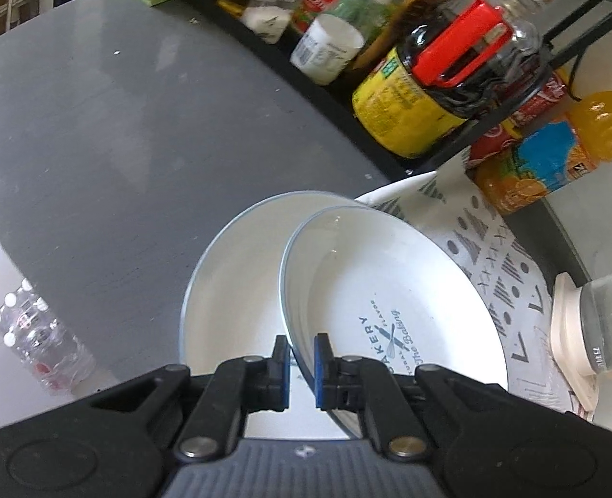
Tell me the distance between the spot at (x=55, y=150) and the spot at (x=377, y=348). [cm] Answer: Straight line: 26 cm.
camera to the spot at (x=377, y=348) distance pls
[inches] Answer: Maybe 8 in.
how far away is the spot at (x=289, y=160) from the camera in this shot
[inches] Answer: Close to 12 in.
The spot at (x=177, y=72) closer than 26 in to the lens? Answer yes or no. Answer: Yes
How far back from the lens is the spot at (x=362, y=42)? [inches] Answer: The depth is 12 in.
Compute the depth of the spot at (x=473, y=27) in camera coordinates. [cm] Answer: Its depth is about 21 cm.
